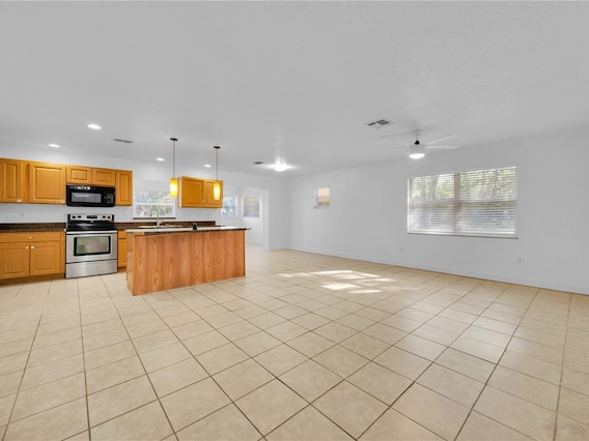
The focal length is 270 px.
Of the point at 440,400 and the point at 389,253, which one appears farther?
the point at 389,253

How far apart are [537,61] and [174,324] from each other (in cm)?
432

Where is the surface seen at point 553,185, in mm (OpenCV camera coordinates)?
(4149, -554, 4326)

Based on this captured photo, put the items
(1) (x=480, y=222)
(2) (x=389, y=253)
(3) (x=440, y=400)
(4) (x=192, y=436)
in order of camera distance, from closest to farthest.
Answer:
(4) (x=192, y=436) < (3) (x=440, y=400) < (1) (x=480, y=222) < (2) (x=389, y=253)

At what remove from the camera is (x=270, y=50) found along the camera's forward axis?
221 cm

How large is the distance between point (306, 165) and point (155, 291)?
15.0 ft

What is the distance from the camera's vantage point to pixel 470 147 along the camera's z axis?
5.17 meters

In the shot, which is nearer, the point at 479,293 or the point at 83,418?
the point at 83,418

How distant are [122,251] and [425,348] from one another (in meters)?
5.89

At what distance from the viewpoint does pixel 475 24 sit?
1.90m

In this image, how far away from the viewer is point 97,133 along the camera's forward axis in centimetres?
433

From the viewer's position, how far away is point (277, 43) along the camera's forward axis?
2132 millimetres

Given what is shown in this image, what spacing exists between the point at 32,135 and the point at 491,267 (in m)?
8.21

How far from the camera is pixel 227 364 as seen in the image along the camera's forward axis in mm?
2201

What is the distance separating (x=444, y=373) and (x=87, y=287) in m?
5.25

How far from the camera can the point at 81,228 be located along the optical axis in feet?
18.1

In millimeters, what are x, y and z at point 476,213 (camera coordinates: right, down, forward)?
(3481, -125, 5164)

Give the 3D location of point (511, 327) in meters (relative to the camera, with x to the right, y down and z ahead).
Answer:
(2.34, 1.16, 2.91)

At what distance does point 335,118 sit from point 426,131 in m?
1.59

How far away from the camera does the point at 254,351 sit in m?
2.41

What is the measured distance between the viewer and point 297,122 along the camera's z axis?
12.8ft

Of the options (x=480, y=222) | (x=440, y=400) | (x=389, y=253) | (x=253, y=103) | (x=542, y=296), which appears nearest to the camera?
(x=440, y=400)

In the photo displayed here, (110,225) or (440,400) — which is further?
(110,225)
